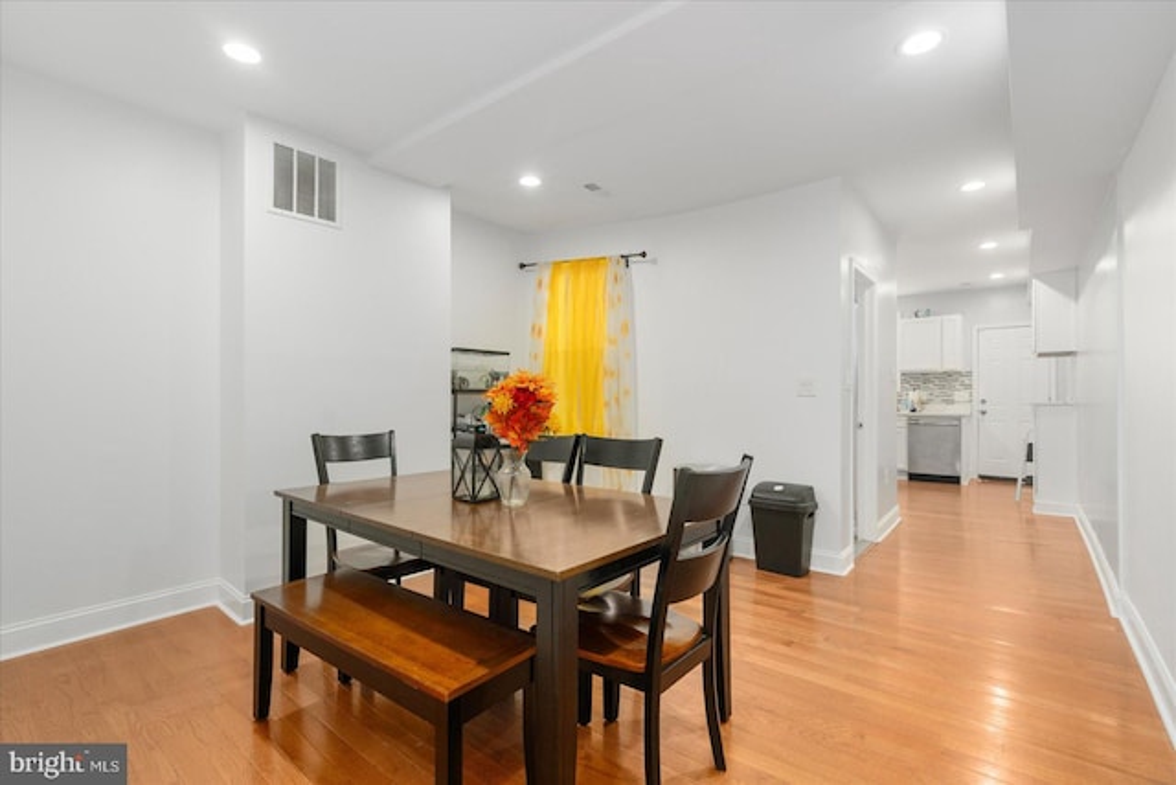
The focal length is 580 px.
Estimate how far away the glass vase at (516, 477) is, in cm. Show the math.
Edge pixels: (516, 451), (508, 507)
True size: about 21.1 cm
Size in the image = sqrt((516 - 508)^2 + (507 - 451)^2) = 57 px
Distance from the camera = focal length * true size / size in the image = 580 * 21.1 / 57 = 214.7 cm
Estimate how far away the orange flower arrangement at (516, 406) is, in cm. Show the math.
Edge pixels: (521, 370), (521, 453)
True size: about 29.7 cm
Size in the image = 453 - 370 = 83 px
Distance from the camera = focal length * true size / size in the image = 580 * 29.7 / 83 = 207.5 cm
